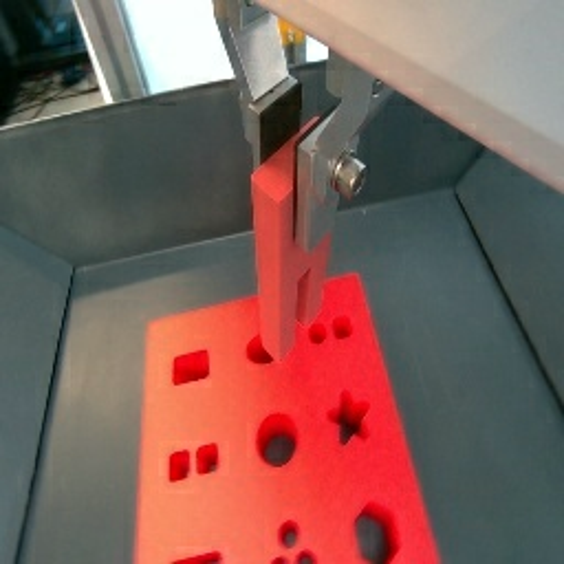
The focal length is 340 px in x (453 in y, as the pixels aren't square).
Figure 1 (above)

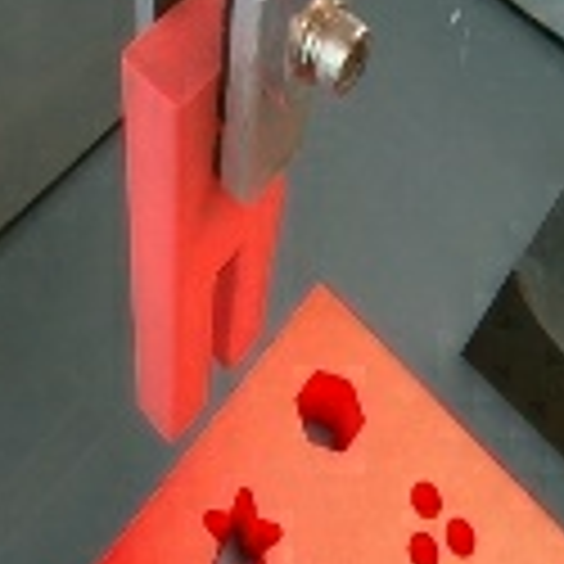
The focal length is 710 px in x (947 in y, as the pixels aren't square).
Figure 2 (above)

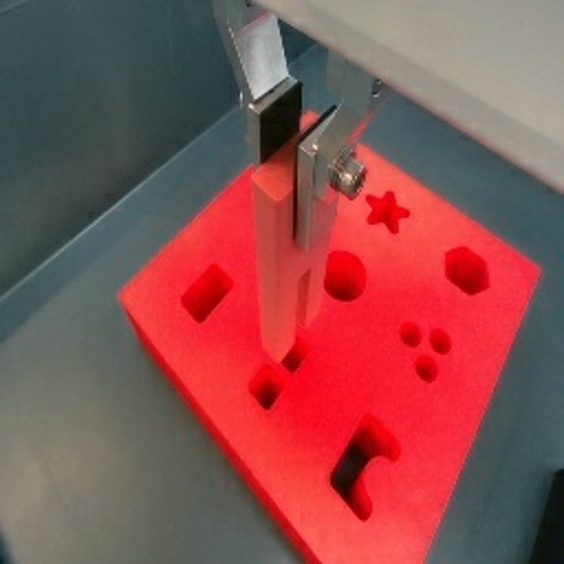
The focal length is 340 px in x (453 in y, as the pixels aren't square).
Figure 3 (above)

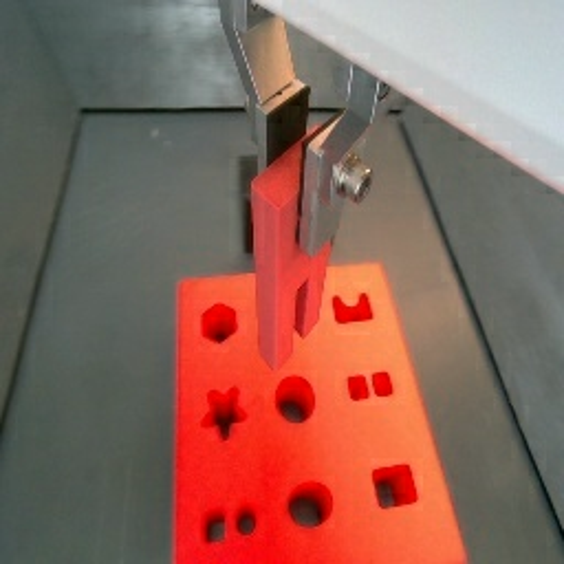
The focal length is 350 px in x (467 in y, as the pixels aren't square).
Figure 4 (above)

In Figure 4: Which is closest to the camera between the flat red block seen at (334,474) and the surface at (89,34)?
the flat red block seen at (334,474)

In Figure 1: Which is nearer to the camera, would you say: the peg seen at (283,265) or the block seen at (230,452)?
the peg

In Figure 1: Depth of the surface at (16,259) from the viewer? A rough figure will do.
42 centimeters

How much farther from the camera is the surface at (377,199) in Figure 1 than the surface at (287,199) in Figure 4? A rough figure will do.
35 centimeters

